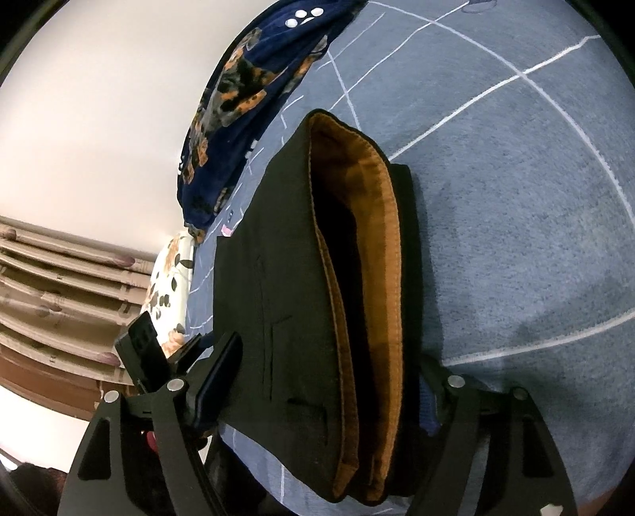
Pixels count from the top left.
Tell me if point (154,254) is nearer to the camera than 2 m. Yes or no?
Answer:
yes
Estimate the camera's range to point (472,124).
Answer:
0.093 m
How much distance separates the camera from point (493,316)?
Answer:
0.078 m
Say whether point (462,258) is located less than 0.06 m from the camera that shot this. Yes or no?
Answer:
no
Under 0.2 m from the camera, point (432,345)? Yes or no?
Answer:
yes
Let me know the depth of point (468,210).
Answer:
0.095 m
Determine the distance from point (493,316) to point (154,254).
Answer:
1.455 m
